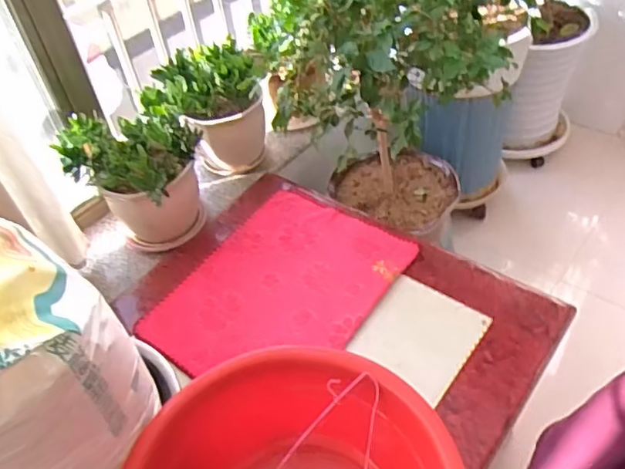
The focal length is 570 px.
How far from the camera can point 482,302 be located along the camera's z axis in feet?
3.53

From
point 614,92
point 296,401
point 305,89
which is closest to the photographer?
point 296,401

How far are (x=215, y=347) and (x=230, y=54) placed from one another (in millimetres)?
654

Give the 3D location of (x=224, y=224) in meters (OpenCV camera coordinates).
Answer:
(-0.221, -0.024, 1.423)

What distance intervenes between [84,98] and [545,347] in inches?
39.89

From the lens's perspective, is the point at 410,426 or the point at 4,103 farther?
the point at 4,103

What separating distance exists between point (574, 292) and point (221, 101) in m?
1.85

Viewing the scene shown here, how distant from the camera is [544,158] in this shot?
200.4 centimetres

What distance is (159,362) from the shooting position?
0.91 metres

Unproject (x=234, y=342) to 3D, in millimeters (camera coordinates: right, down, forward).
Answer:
(-144, 200, 1059)

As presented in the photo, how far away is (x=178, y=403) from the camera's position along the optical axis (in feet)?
2.66

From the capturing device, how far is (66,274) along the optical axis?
27.97 inches

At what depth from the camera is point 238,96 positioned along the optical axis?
1.32m

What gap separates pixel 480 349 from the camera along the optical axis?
101.2cm

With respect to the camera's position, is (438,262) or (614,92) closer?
(438,262)

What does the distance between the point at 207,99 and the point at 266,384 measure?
2.268 feet

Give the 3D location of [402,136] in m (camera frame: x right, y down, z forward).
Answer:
(0.163, -0.177, 1.032)

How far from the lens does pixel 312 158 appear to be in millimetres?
1539

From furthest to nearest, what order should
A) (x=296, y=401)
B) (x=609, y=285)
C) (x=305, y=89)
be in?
(x=609, y=285), (x=305, y=89), (x=296, y=401)

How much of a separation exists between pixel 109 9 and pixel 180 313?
728 millimetres

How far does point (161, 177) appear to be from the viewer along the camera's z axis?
1090mm

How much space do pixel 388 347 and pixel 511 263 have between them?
136.0 centimetres
